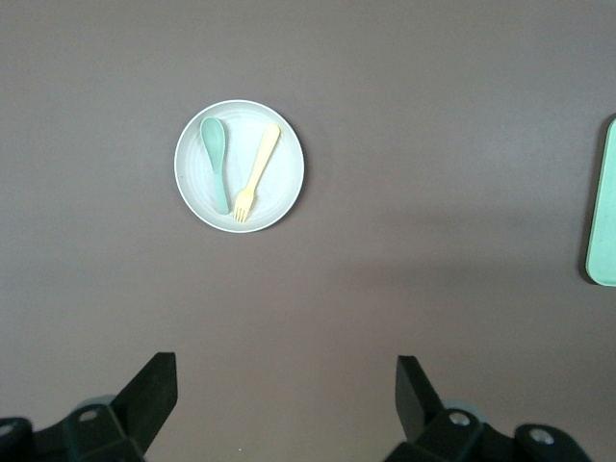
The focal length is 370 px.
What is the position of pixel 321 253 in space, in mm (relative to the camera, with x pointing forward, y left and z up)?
(602, -18, -30)

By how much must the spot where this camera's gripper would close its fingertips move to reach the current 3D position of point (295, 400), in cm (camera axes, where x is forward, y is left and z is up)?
(47.5, 1.6, -22.3)

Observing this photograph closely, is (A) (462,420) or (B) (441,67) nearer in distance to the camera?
(A) (462,420)

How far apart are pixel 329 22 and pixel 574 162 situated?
42.5 centimetres

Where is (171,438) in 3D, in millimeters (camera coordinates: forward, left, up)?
(663, 249, -364)

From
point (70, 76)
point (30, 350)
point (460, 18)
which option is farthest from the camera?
point (30, 350)

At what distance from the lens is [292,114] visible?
574 millimetres

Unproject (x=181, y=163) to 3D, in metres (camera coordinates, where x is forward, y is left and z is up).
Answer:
(0.578, 0.201, 0.112)

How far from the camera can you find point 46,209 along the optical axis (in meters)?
0.614

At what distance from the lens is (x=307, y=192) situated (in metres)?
0.590

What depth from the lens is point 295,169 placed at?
1.890ft

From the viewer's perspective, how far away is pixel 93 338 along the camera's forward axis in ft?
2.109

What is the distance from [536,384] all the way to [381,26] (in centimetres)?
62.2

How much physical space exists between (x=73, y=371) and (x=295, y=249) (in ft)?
1.489

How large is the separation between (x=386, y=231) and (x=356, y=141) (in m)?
0.147

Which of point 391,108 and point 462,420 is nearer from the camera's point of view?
point 462,420

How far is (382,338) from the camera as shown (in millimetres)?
616

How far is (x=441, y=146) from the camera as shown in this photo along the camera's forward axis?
0.568 m

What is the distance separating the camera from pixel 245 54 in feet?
1.854

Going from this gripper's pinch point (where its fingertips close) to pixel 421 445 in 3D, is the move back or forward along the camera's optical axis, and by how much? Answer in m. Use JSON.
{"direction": "back", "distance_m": 0.076}

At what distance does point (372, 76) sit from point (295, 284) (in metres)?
0.345

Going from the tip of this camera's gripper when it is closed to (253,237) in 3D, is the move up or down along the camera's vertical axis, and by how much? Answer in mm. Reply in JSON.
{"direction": "up", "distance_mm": 59}

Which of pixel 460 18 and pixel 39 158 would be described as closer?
pixel 460 18

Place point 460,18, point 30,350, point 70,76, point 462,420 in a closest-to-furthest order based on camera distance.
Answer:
point 462,420, point 460,18, point 70,76, point 30,350

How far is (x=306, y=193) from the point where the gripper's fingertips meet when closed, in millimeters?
445

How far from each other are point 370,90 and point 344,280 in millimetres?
297

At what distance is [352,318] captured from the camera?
2.013ft
